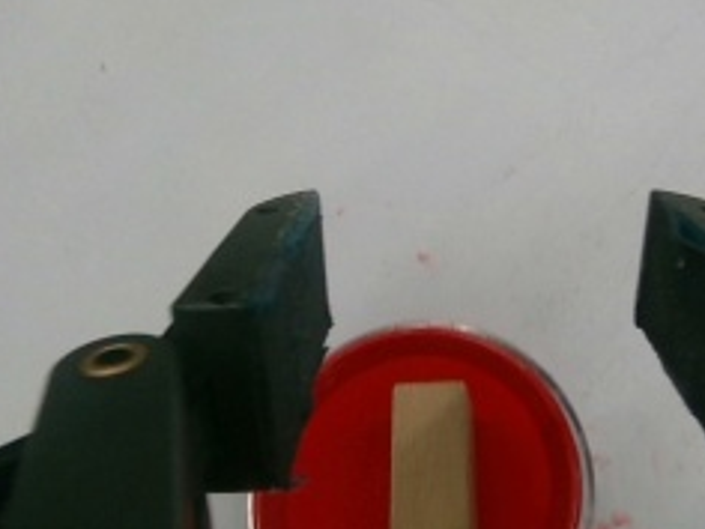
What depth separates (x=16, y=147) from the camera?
0.857 ft

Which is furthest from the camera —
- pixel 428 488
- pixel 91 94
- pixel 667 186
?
pixel 91 94

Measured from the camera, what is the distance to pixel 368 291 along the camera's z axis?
191 millimetres

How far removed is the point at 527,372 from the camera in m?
0.151

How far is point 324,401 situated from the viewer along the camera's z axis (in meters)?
0.165

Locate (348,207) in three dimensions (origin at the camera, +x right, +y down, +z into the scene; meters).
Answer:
(-0.001, -0.018, 0.207)

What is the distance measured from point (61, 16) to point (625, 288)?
256 millimetres

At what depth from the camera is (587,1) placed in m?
0.221

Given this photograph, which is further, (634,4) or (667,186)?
(634,4)

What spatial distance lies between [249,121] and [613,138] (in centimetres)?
12.5

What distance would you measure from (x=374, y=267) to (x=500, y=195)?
1.72 inches

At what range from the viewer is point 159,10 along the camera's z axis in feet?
0.918

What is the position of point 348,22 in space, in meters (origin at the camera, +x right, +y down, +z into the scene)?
(-0.001, -0.090, 0.248)

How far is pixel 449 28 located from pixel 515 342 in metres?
0.123

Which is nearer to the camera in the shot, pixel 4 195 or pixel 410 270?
pixel 410 270

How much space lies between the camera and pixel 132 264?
0.719 feet

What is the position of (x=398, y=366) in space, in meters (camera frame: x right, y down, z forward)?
(0.012, 0.026, 0.165)

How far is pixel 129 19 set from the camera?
282mm

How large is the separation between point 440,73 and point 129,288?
0.406 ft

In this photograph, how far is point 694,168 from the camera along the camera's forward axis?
18.0 centimetres

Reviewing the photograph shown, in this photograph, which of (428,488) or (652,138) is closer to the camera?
(428,488)

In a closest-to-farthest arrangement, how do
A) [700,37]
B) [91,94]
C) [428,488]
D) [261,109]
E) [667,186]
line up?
[428,488]
[667,186]
[700,37]
[261,109]
[91,94]

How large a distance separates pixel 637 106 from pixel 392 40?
0.298 ft
